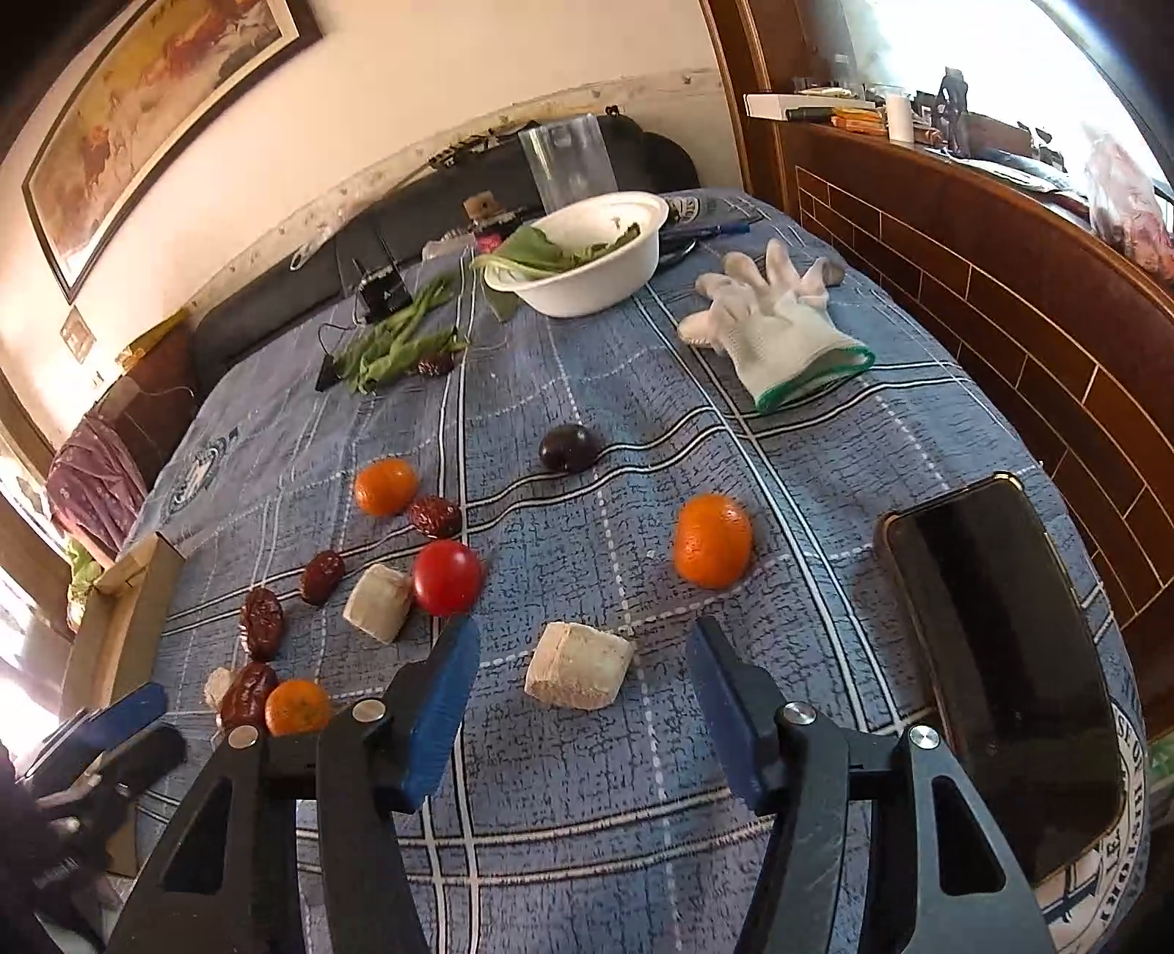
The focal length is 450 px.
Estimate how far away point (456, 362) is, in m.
0.325
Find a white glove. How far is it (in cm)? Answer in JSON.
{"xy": [778, 331], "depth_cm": 20.7}
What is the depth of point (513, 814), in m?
0.127
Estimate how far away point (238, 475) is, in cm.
34.7
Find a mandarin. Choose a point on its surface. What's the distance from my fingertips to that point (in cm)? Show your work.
Where the fingertips would meet: pixel (583, 630), depth ≈ 12.9 cm
Mandarin: pixel (712, 541), depth ≈ 14.3 cm
Forward = object depth - fingertip depth = 14.3 - 12.9 = 1.4 cm
Right of the fingertips ≈ 4.2 cm
Down from the fingertips ≈ -2.5 cm
Distance = √(forward² + right² + down²) = √(1.4² + 4.2² + (-2.5)²) = 5.1 cm
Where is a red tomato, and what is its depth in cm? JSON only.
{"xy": [448, 578], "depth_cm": 17.3}
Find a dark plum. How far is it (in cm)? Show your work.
Pixel: (567, 448)
Opposite edges: (538, 448), (603, 448)
Size in pixels = 603 - 538 = 65 px
Physical size ≈ 3.1 cm
Depth = focal length · physical size / size in pixels = 450 · 3.1 / 65 = 21.5 cm
